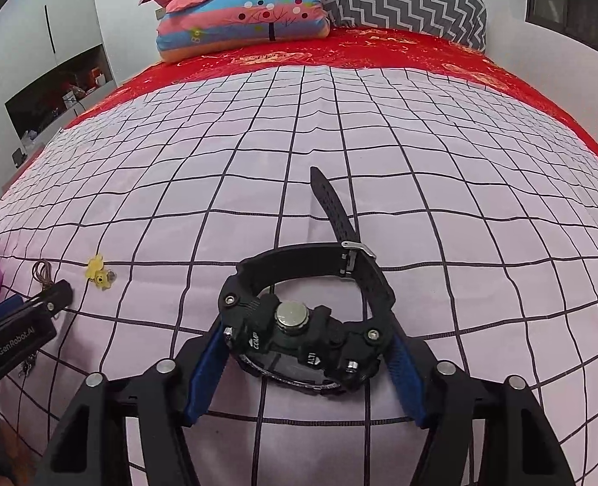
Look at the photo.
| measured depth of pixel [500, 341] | 3.7 inches. |
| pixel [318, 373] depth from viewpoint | 3.6 inches. |
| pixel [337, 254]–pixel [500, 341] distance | 3.8 inches. |
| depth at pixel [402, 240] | 5.5 inches. |
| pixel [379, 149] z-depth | 8.0 inches. |
